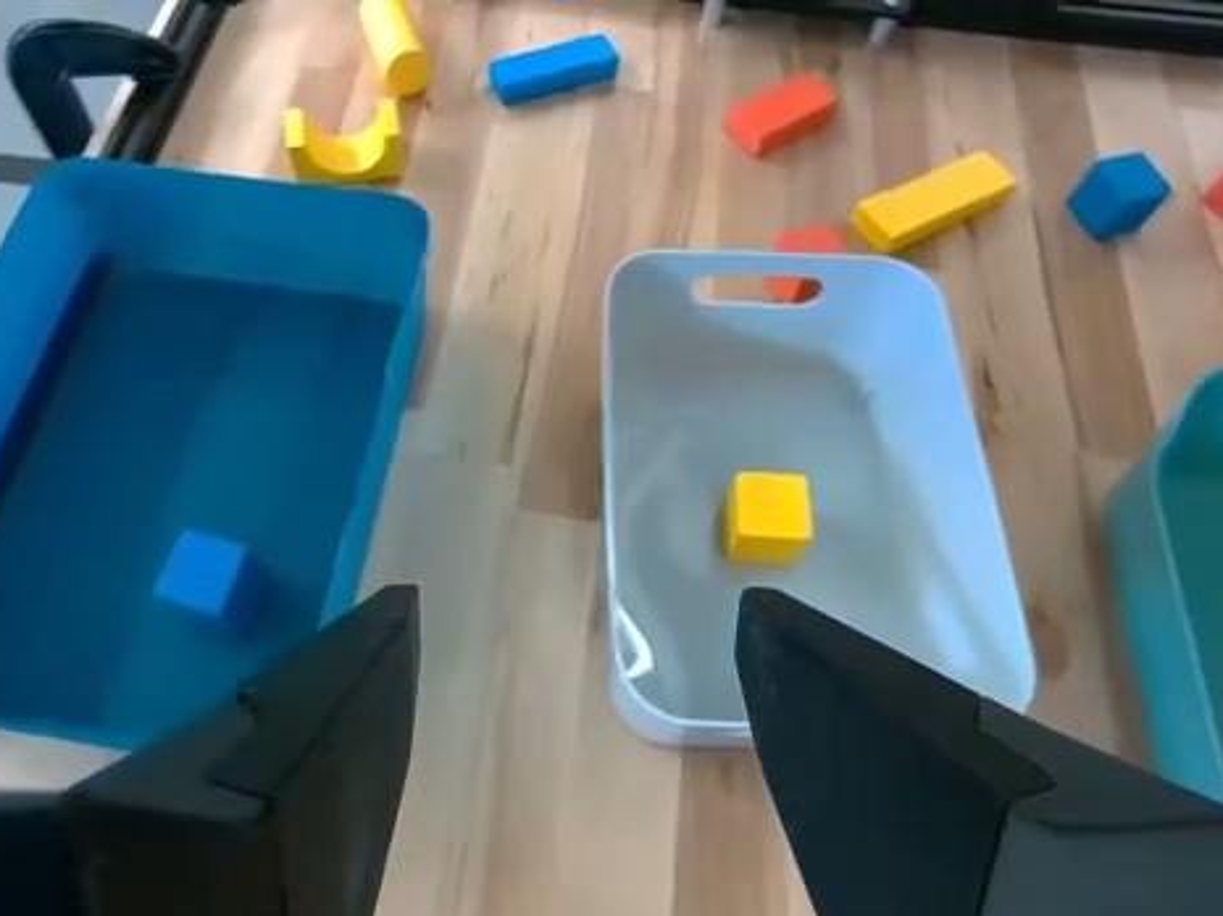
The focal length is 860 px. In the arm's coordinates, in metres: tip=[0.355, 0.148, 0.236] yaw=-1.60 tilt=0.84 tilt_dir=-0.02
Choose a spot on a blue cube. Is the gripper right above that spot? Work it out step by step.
Blue cube: pixel (209, 572)
Going straight down, the gripper lands at: (554, 836)
Error right in the image ≈ -0.138 m
Error up in the image ≈ 0.094 m
Image right, in the arm's axes = (cos(yaw), sin(yaw)) = (cos(-1.60), sin(-1.60)) = (-0.029, -1.000)
Image up, in the arm's axes = (-sin(yaw), cos(yaw)) = (1.000, -0.029)
Move = error right × image right + error up × image up = -0.138 × (-0.029, -1.000) + 0.094 × (1.000, -0.029) = (0.098, 0.135) m
Target = tip + move = (0.355, 0.148) + (0.098, 0.135) = (0.453, 0.283) m
Length of the move = √(0.098² + 0.135²) = 0.167 m
Lined up (within 0.02 m)? 0.167 ≥ 0.02, so no
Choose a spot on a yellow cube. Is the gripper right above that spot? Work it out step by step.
Yellow cube: pixel (769, 514)
Going straight down, the gripper lands at: (554, 836)
Error right in the image ≈ 0.090 m
Error up in the image ≈ 0.122 m
Image right, in the arm's axes = (cos(yaw), sin(yaw)) = (cos(-1.60), sin(-1.60)) = (-0.029, -1.000)
Image up, in the arm's axes = (-sin(yaw), cos(yaw)) = (1.000, -0.029)
Move = error right × image right + error up × image up = 0.090 × (-0.029, -1.000) + 0.122 × (1.000, -0.029) = (0.119, -0.094) m
Target = tip + move = (0.355, 0.148) + (0.119, -0.094) = (0.474, 0.054) m
Length of the move = √(0.119² + (-0.094)²) = 0.152 m
Lined up (within 0.02 m)? 0.152 ≥ 0.02, so no
